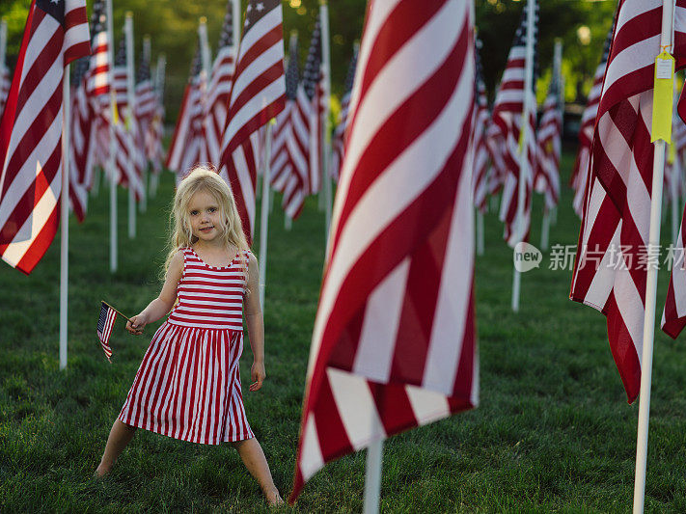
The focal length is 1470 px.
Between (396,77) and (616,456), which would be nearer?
(396,77)

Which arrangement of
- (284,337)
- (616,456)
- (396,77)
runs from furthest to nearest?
(284,337)
(616,456)
(396,77)

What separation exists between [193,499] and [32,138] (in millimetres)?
3845

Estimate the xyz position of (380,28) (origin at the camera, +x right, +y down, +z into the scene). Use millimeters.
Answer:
(120, -728, 4676)

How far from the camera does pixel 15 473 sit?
7.35 meters

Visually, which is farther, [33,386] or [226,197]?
[33,386]

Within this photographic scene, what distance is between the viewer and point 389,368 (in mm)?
4527

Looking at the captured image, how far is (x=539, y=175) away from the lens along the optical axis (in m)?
28.5

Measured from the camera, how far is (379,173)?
4.55 meters

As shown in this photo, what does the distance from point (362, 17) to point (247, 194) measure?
52.8 metres

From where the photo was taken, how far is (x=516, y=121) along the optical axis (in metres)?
19.1

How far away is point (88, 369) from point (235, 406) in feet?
13.0

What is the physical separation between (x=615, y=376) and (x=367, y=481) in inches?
297

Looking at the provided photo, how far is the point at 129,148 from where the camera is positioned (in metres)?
24.1

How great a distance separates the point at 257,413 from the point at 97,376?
1.57 metres

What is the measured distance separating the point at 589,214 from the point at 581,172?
17.5 m

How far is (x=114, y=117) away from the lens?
67.2 feet

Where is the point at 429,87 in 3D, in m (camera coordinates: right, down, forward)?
(0.27, -0.53, 4.57)

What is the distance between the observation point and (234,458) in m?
8.14

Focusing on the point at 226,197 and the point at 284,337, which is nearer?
the point at 226,197

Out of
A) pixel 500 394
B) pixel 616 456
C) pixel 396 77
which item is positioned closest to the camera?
pixel 396 77

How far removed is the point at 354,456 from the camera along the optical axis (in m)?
8.42

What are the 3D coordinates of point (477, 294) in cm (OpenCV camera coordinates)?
(174, 49, 1910)
